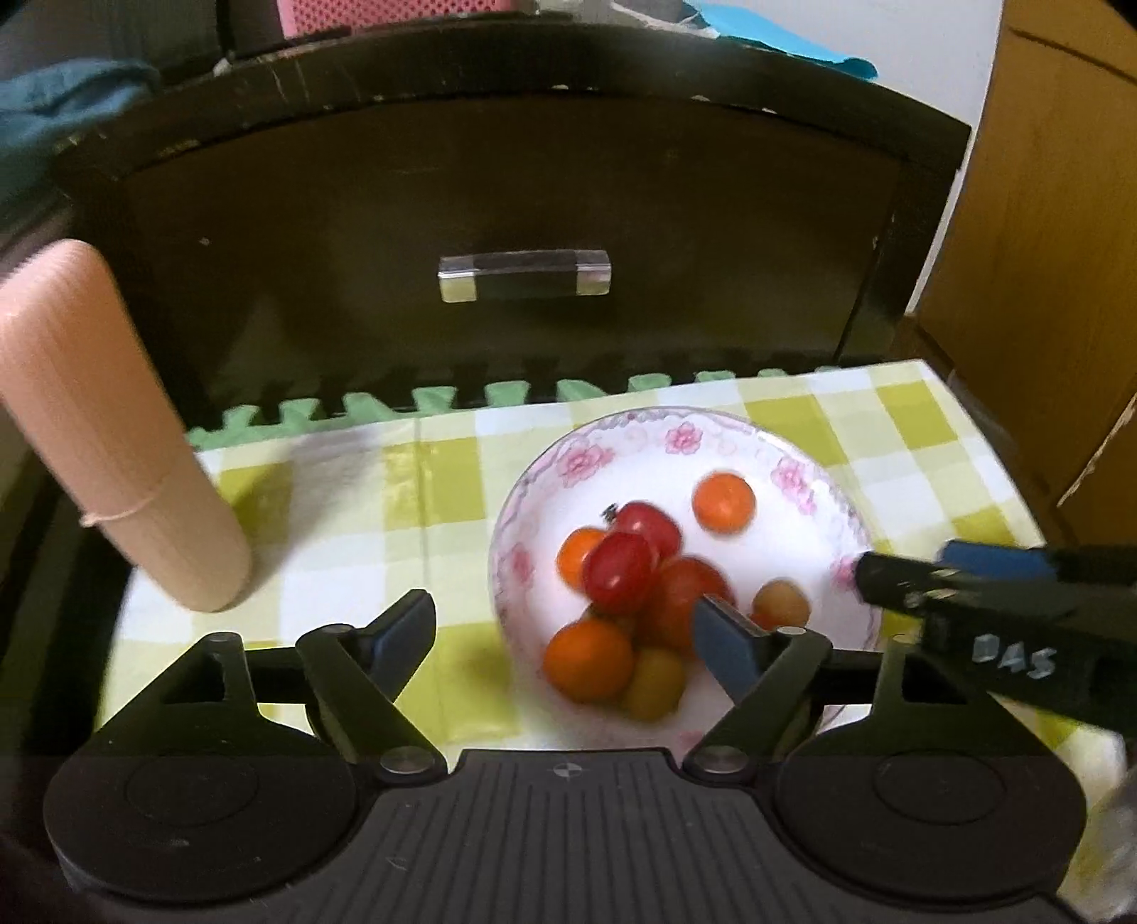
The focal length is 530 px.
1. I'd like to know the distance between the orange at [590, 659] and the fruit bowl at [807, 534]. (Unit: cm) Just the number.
14.3
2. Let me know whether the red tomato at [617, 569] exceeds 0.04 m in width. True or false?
False
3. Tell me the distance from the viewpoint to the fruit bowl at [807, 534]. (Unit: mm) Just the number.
259
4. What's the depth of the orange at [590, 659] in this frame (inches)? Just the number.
7.4
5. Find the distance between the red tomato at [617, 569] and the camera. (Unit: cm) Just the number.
19.9
